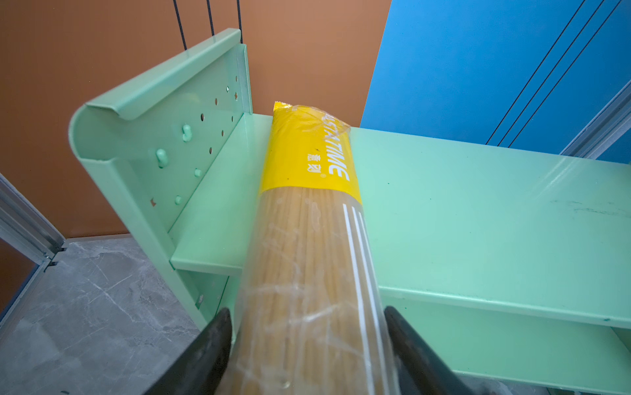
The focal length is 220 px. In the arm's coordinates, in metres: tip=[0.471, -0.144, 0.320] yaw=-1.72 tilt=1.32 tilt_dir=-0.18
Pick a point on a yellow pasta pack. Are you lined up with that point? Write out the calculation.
Yellow pasta pack: at (308, 204)
Going straight down, the gripper lands at: (306, 321)
Error right in the image ≈ -0.001 m
Error up in the image ≈ 0.053 m
Image right, in the arm's axes = (cos(yaw), sin(yaw)) = (cos(-1.72), sin(-1.72)) = (-0.149, -0.989)
Image up, in the arm's axes = (-sin(yaw), cos(yaw)) = (0.989, -0.149)
Move = error right * image right + error up * image up = -0.001 * (-0.149, -0.989) + 0.053 * (0.989, -0.149) = (0.053, -0.007) m
Goal = tip + move = (0.471, -0.144) + (0.053, -0.007) = (0.524, -0.151) m
Distance to move = sqrt(0.053^2 + (-0.007)^2) = 0.053 m
Lined up (within 0.02 m)? 0.053 >= 0.02, so no
